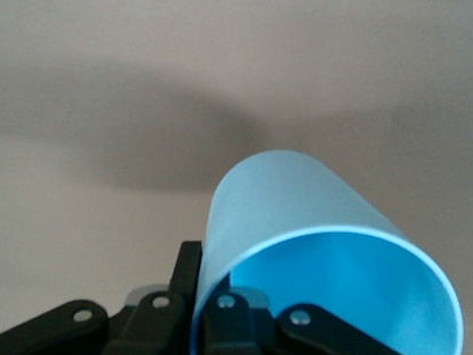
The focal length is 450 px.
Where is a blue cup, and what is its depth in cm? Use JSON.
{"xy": [292, 234], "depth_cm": 12.0}
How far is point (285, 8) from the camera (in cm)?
20.7
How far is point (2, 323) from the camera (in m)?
0.33
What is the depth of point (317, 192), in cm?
14.9
